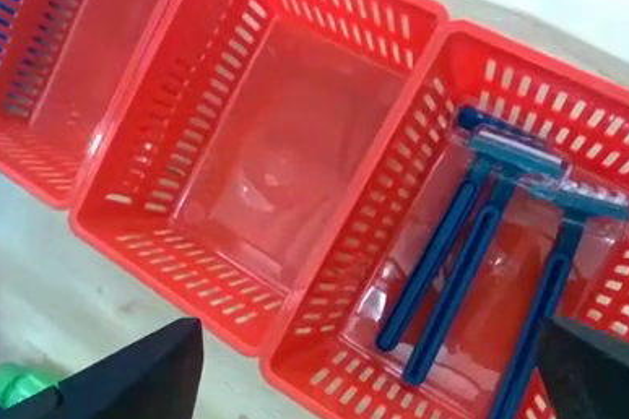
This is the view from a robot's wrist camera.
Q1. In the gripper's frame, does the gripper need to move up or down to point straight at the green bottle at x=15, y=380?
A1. The gripper should go down.

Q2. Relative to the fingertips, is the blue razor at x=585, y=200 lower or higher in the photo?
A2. In the photo, the blue razor at x=585, y=200 appears higher than the fingertips.

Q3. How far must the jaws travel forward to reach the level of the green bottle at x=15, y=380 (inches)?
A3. Roughly 6.1 inches ahead of the tips.

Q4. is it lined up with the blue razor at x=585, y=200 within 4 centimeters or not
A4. No

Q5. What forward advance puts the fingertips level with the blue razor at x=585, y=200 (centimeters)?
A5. The blue razor at x=585, y=200: 11.0 centimeters.

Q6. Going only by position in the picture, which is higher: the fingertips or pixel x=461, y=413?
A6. The fingertips are higher in the picture.

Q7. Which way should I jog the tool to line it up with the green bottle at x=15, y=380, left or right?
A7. Left, judging by the image.

